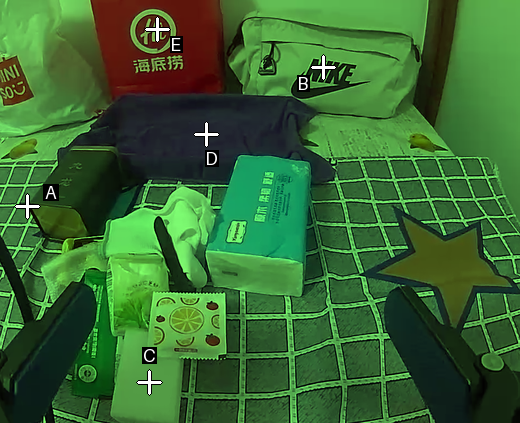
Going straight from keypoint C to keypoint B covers 535 mm.
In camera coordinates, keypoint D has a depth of 536 mm.
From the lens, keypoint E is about 513 mm away.
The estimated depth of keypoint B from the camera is 548 mm.
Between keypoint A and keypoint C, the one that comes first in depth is keypoint C.
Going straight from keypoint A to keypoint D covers 306 mm.
